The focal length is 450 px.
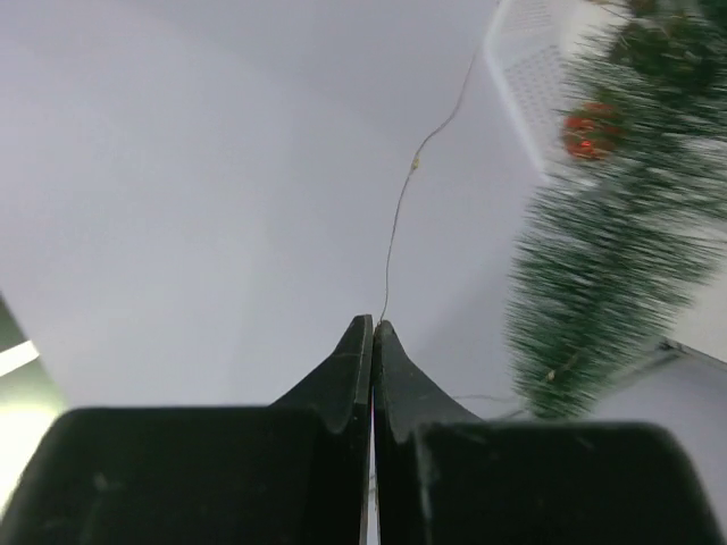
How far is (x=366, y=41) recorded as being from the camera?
25.66 inches

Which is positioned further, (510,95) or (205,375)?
(205,375)

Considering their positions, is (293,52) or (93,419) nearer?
(93,419)

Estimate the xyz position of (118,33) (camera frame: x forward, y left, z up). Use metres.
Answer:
(0.623, 0.356, 0.341)

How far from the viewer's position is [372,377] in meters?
0.096

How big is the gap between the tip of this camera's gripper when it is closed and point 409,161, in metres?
0.577

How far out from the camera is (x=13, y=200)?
65.3 centimetres

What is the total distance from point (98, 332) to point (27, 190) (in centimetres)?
23.5

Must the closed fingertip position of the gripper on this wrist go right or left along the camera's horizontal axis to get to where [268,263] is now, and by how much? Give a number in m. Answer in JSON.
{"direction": "left", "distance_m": 0.160}

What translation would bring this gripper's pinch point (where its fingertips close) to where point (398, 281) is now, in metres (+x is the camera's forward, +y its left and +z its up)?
(0.573, -0.046, 0.007)

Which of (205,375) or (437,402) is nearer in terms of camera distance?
(437,402)

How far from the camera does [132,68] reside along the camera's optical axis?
2.076 ft

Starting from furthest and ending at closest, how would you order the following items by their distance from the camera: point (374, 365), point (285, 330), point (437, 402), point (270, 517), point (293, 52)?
point (285, 330)
point (293, 52)
point (374, 365)
point (437, 402)
point (270, 517)

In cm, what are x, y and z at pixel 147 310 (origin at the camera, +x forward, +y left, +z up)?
(69.9, 35.2, -5.9)

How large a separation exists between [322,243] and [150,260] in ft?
0.876

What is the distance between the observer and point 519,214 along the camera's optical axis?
718 millimetres

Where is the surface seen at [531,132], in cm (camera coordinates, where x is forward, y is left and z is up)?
(67.3, -24.7, 21.5)

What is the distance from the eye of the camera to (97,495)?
0.099 ft

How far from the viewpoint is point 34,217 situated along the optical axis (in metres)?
0.660

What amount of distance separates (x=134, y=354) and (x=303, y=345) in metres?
0.272

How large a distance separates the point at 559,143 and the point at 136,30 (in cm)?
64.2

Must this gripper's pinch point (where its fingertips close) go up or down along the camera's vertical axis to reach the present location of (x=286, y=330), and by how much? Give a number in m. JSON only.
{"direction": "down", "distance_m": 0.075}

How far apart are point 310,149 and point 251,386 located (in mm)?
395

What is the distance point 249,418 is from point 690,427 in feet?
2.534

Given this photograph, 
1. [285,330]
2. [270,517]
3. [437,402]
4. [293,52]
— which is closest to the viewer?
[270,517]

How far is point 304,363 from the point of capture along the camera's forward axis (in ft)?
2.408

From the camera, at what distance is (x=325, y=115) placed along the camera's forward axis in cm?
66.7
